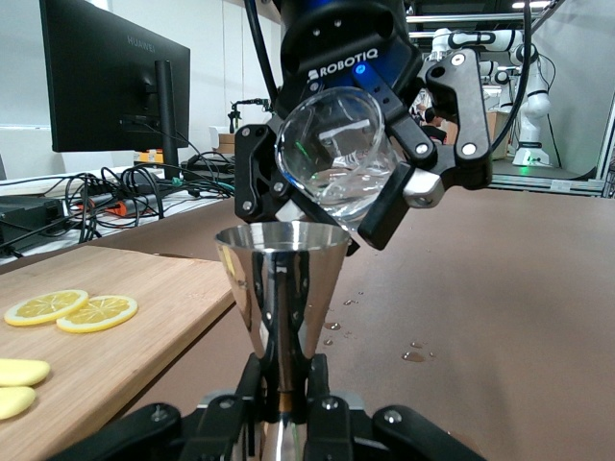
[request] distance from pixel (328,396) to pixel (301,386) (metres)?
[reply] ~0.014 metres
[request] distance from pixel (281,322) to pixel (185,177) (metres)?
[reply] ~0.985 metres
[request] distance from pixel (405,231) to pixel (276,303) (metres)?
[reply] ~0.594 metres
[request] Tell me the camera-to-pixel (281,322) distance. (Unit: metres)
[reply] ~0.118 metres
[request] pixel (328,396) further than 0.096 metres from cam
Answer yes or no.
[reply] Yes
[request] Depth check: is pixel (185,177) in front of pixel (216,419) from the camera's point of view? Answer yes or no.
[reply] No
